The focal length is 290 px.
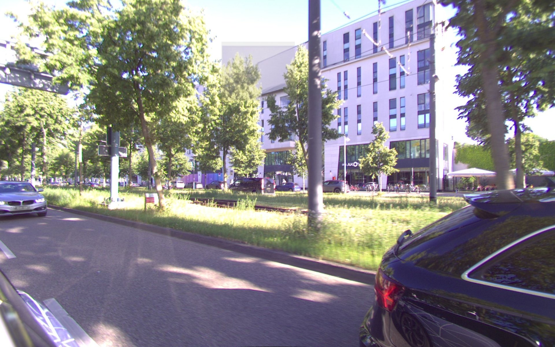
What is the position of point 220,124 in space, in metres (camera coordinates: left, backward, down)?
(4.64, -25.60, -4.17)

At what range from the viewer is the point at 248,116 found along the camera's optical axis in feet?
78.0

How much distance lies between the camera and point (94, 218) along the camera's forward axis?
1134 centimetres

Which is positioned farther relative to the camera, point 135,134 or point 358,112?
point 358,112

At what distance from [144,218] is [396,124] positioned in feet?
126

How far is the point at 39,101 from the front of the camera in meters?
22.7

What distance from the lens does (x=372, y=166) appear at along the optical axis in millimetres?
27763

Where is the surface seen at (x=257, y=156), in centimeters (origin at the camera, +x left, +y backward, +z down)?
(214, -4087, -221)

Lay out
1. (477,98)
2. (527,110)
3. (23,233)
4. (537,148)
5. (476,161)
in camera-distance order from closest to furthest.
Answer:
(23,233) < (527,110) < (477,98) < (537,148) < (476,161)

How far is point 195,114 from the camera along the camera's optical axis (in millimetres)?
24398

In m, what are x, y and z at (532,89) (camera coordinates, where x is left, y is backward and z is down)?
(-11.30, -12.54, -3.49)

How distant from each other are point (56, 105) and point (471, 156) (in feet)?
172

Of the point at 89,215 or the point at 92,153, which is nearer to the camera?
the point at 89,215

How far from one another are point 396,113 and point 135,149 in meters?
35.9

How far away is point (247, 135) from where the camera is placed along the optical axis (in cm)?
2389

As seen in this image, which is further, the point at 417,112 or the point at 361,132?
the point at 361,132

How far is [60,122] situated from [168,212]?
2066 cm

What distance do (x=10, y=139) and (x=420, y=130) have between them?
49.3 m

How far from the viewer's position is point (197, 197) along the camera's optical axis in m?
24.2

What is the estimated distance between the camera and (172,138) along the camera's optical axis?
29.4 meters

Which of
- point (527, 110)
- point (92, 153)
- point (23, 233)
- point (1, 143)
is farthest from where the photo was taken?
point (92, 153)

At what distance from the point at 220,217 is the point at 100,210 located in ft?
18.0

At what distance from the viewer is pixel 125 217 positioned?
10.1 m
